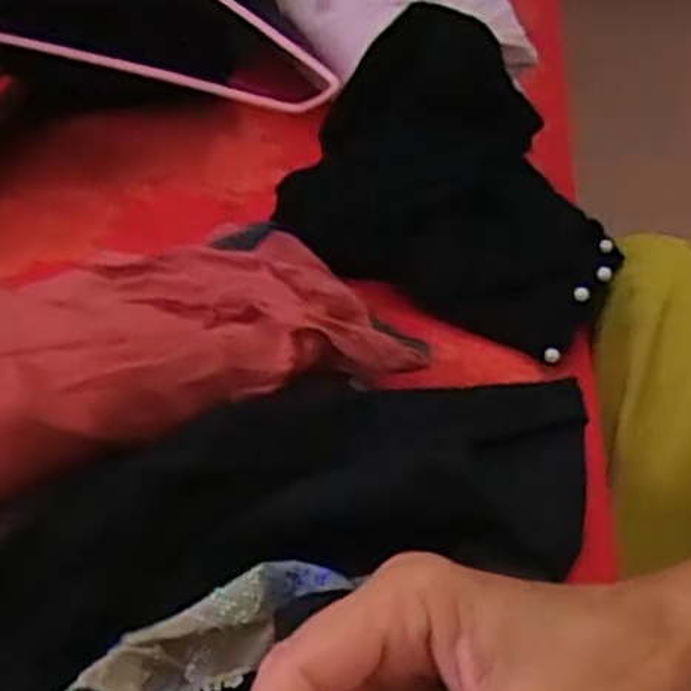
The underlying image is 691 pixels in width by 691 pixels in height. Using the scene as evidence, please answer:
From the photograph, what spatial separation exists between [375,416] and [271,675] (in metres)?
0.221

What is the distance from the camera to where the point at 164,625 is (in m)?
0.390

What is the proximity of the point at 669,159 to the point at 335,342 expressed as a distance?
1267 millimetres

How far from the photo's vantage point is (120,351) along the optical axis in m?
0.443

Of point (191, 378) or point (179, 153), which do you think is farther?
point (179, 153)

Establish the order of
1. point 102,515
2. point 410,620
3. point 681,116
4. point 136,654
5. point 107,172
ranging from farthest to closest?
point 681,116
point 107,172
point 102,515
point 136,654
point 410,620

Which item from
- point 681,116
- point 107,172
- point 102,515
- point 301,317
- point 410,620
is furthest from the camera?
point 681,116

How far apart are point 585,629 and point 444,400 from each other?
206 mm

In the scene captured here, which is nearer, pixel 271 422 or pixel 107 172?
pixel 271 422

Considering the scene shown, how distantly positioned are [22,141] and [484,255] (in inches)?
12.23

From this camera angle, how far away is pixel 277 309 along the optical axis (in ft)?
1.538

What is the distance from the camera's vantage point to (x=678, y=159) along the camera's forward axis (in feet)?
5.195

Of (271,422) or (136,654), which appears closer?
(136,654)

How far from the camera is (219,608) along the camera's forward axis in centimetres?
39.6

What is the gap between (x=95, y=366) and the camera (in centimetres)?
43.4

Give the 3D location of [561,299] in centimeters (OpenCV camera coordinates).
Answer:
(12.4, -2.6, 55.1)

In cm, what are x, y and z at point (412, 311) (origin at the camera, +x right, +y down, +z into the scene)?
(3.9, -2.0, 56.4)

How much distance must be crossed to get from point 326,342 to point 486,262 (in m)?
0.135

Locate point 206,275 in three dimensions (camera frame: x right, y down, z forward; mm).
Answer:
(-73, -36, 493)

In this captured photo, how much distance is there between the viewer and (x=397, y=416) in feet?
1.488

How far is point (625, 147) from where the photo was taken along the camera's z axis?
1.536m

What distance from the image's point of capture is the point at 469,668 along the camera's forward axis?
249mm

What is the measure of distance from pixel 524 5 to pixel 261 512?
634 millimetres
